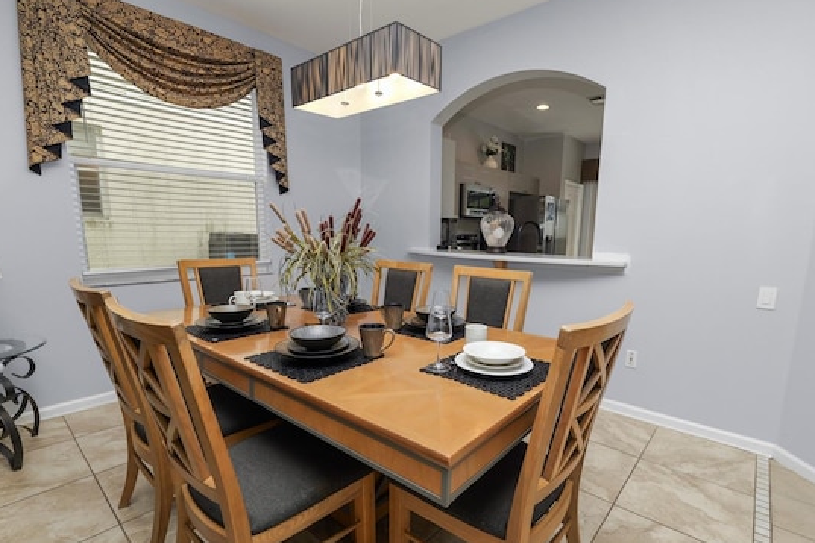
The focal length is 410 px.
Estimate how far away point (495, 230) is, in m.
3.180
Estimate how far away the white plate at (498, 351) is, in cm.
138.2
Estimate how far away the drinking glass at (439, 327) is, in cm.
132.8
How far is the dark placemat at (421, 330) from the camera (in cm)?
183.9
